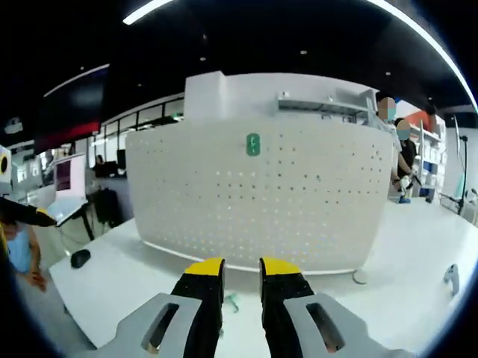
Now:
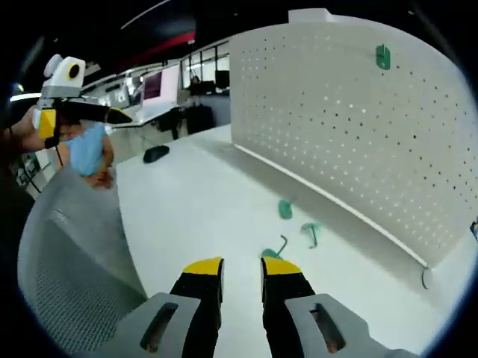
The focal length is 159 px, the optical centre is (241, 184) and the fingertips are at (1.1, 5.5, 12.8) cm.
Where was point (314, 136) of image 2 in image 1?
[209, 220]
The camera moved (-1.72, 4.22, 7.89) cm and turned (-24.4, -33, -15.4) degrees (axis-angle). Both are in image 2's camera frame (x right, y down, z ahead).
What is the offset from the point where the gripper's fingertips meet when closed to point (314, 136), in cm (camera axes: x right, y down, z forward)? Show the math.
Match in image 1: (209, 220)
Lens distortion: too large to triangulate
Depth by eye ≈ 28.9 cm
Right of the camera ≈ 14.7 cm
Down from the camera ≈ -9.9 cm
From the fingertips = (right, down, depth) − fingertips = (14.7, -9.9, 28.9) − (1.1, 5.5, 12.8) = (13.6, -15.4, 16.1) cm
Between the fingers? no
